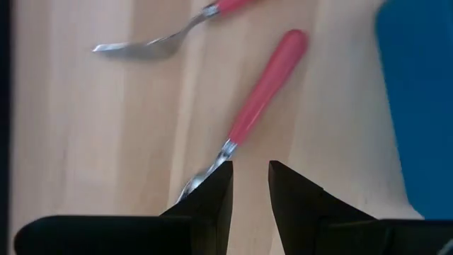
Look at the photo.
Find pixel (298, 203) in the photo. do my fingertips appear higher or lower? higher
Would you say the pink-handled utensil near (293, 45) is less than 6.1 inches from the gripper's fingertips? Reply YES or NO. YES
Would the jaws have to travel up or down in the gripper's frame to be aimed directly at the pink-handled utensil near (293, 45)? up
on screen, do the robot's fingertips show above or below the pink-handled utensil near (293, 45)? below
